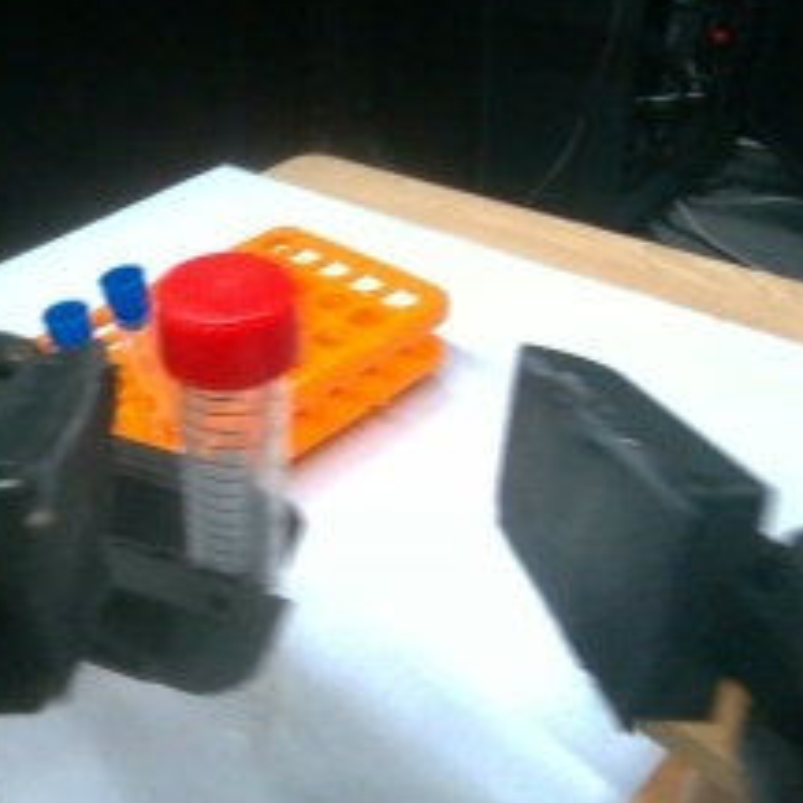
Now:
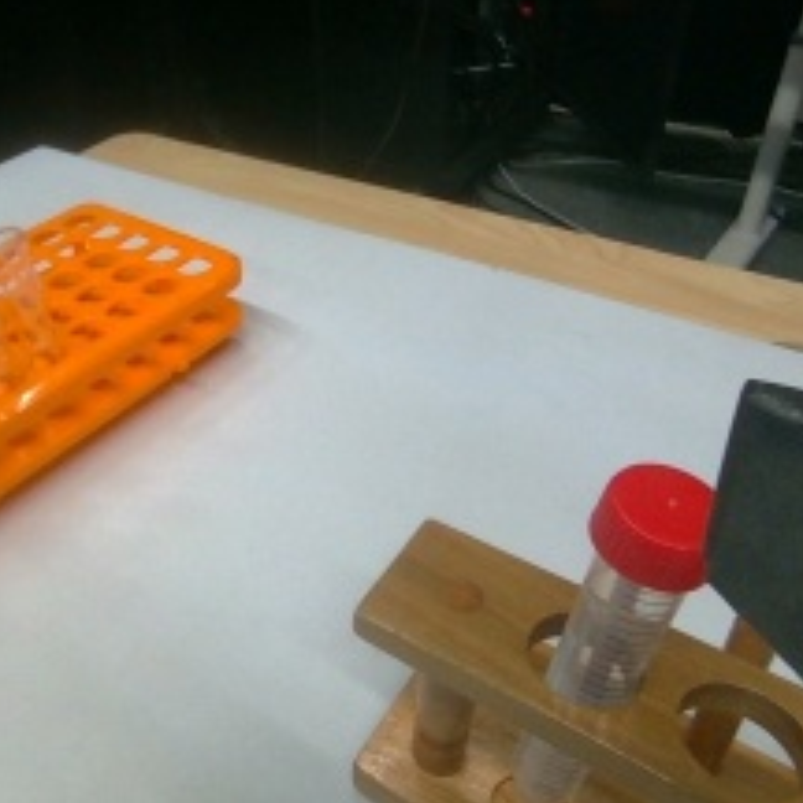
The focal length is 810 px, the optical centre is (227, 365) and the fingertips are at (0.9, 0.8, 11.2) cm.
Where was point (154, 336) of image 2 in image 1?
[356, 368]
